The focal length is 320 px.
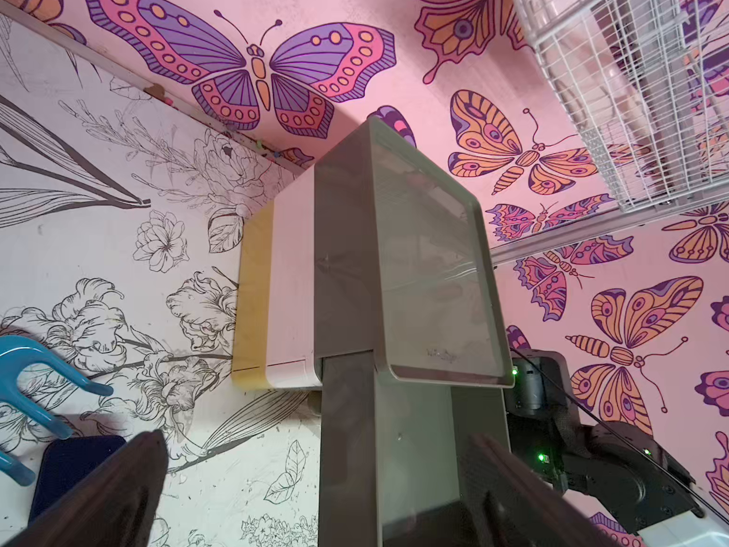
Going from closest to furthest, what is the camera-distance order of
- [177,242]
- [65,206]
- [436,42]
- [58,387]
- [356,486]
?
[356,486]
[58,387]
[65,206]
[177,242]
[436,42]

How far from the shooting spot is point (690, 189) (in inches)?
25.01

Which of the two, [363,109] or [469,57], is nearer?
[469,57]

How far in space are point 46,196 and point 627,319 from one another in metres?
0.936

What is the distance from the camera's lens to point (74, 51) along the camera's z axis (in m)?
0.297

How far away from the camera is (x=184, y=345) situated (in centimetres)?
30.8

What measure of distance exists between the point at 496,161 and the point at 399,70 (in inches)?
10.16

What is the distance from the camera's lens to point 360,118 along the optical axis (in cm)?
46.5

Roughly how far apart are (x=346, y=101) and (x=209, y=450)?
43.2cm

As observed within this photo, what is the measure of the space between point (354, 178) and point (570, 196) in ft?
1.990

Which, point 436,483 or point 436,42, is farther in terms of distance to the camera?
point 436,42

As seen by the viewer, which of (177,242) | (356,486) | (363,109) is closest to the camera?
(356,486)

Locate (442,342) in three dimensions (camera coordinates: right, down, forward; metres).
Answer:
(0.061, 0.053, 0.273)

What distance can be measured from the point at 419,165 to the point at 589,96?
0.413 feet

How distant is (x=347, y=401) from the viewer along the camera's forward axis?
0.219 m

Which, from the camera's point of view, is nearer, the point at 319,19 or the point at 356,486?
the point at 356,486

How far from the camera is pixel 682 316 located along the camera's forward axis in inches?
26.36

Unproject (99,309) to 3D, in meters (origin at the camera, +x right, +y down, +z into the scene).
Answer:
(-0.244, 0.031, 0.259)

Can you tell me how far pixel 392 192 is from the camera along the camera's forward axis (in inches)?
10.62

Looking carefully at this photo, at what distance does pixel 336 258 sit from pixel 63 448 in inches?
9.74

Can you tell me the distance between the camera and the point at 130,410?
259mm

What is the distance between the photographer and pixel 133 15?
0.306 metres

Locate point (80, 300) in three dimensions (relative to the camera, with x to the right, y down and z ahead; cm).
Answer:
(-25.4, 2.3, 25.0)
